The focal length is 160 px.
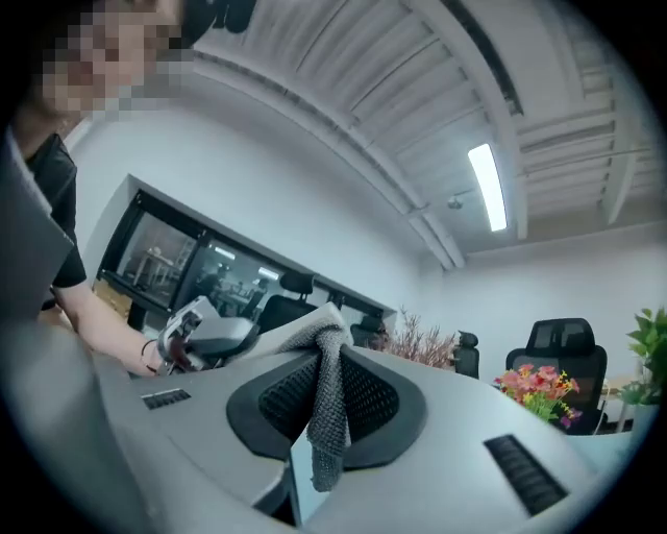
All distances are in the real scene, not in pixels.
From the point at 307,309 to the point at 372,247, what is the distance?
176.5cm

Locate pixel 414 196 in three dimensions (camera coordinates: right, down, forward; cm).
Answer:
(102.6, -90.1, 175.1)

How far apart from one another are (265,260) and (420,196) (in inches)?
82.06

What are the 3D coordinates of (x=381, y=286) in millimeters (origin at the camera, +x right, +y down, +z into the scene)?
(825, 299, 2552)

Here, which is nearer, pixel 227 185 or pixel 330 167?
pixel 227 185

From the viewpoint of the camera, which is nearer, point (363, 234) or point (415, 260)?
point (363, 234)

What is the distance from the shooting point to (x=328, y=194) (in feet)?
6.960

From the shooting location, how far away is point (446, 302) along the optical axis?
8.824ft

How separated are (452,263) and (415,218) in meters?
1.565

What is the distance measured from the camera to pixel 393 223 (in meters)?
2.861

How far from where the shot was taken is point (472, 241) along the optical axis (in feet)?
8.590

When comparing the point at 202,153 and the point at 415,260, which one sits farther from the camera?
the point at 415,260

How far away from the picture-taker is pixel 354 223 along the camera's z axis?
2.339m

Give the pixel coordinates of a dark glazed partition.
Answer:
(173, 260)

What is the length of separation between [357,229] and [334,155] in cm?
126.8

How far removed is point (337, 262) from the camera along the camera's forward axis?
6.949 feet

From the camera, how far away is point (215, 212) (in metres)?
1.373

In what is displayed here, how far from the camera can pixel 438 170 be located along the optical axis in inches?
72.73
